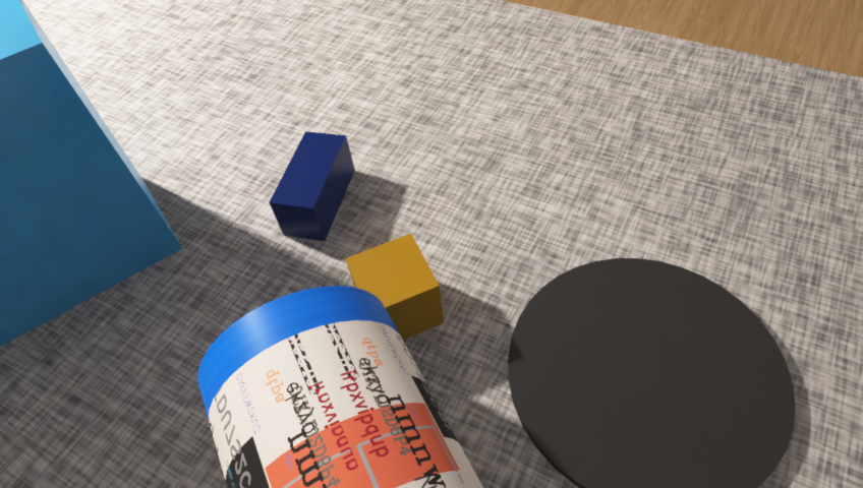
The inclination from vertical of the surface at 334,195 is 0 deg.
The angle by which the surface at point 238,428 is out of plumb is 52 deg.
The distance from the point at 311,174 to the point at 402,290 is 3.3 in.
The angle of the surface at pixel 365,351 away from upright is 56 deg.
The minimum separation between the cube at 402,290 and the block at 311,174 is 1.5 in.
